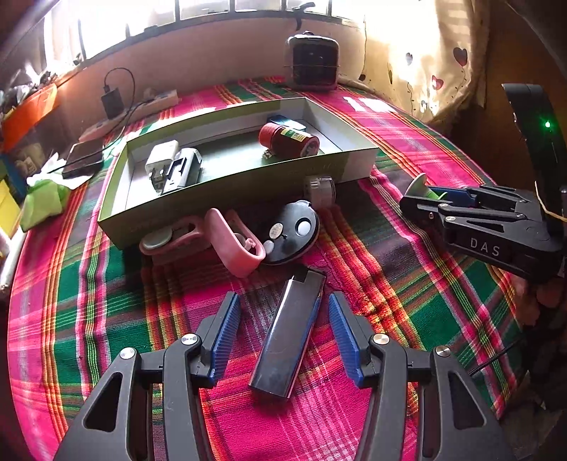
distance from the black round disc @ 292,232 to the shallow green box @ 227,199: 5.7 centimetres
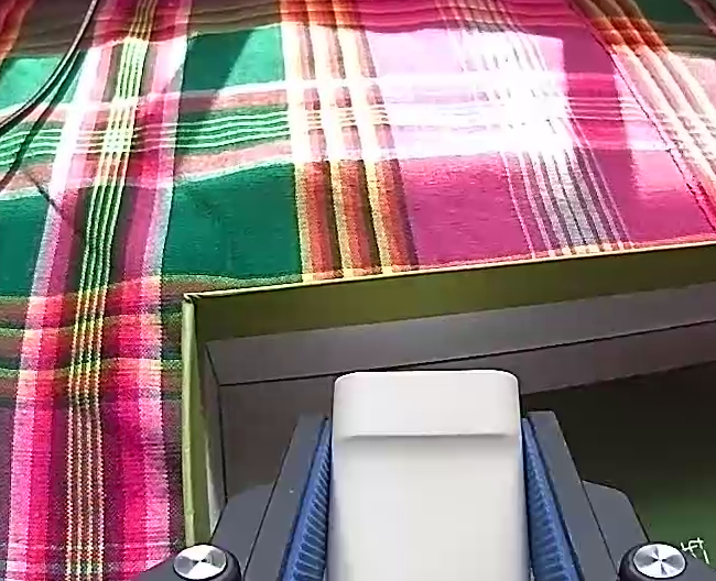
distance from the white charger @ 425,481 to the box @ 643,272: 7.3 centimetres
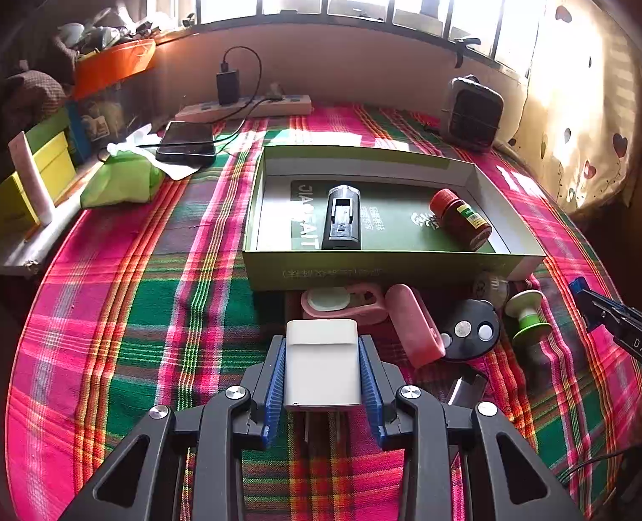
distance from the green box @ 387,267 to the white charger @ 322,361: 7.2 centimetres
